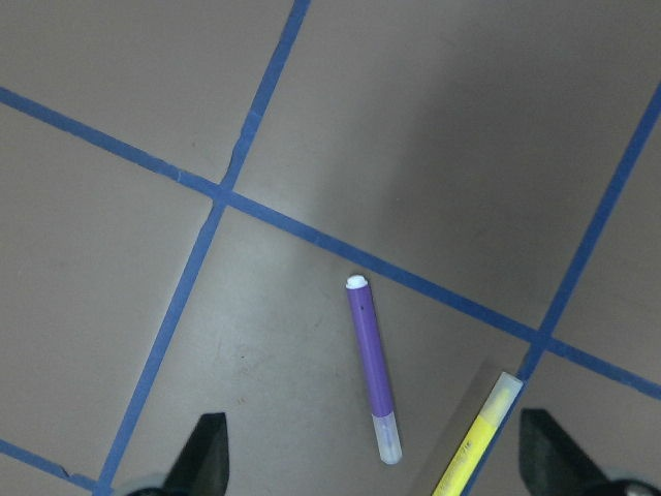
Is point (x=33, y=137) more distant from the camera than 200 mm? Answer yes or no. Yes
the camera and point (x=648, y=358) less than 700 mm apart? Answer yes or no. Yes
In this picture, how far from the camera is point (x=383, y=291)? 334 mm from the camera.
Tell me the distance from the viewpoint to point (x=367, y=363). Depth: 331 mm.
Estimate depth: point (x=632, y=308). Estimated at 332 mm.
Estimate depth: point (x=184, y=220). That's 330 mm.
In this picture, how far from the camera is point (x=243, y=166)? That's 325 mm.
